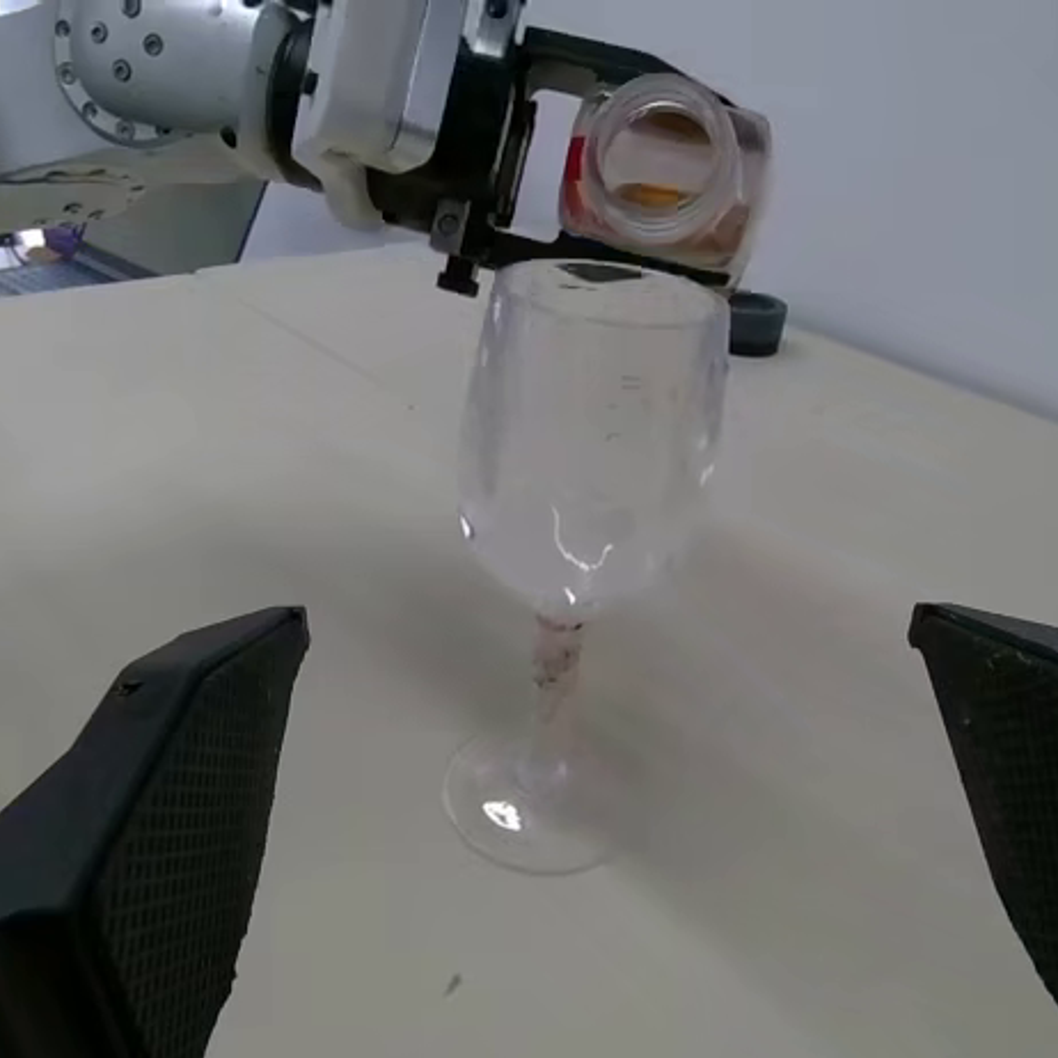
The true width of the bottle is 53 millimetres.
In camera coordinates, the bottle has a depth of 240 millimetres.
